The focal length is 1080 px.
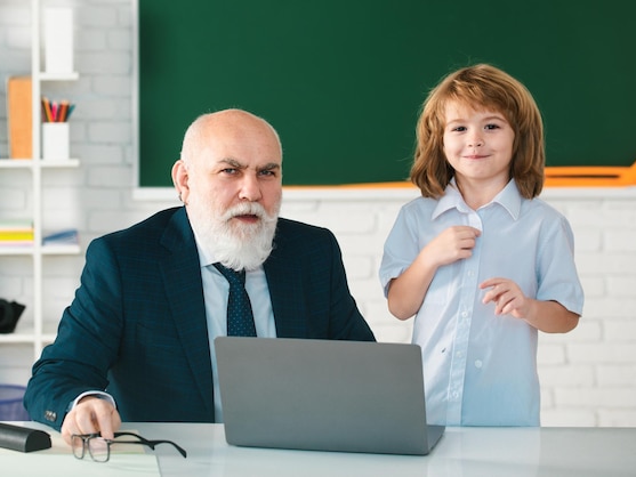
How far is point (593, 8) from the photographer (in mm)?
3845

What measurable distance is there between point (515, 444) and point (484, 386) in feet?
1.84

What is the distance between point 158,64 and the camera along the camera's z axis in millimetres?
3766

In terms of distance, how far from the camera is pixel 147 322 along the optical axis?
6.92ft

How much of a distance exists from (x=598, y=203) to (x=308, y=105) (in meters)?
1.10

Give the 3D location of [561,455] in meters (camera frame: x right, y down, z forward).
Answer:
(0.39, 0.35, 1.73)

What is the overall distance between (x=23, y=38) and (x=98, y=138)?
17.4 inches

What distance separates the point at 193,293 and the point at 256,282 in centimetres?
17

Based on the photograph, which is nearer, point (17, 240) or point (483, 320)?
point (483, 320)

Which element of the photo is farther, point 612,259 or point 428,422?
point 612,259

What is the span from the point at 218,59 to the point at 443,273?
167 cm

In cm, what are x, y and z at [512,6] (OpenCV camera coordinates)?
(69, -83, 384)

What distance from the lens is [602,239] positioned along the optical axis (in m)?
3.87

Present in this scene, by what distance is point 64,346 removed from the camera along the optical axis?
80.9 inches

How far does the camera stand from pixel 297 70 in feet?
12.5

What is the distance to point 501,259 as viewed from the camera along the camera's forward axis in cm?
239

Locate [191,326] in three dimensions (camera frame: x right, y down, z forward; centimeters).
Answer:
(-25, 17, 211)

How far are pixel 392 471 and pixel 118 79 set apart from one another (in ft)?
8.16

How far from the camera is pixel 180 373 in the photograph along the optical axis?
2.09 m

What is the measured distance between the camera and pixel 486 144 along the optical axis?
7.78 feet

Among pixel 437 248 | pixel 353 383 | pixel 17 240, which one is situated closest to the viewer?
pixel 353 383

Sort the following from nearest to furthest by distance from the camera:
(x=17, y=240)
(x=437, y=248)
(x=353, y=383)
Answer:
(x=353, y=383) → (x=437, y=248) → (x=17, y=240)

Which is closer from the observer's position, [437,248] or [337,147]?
[437,248]
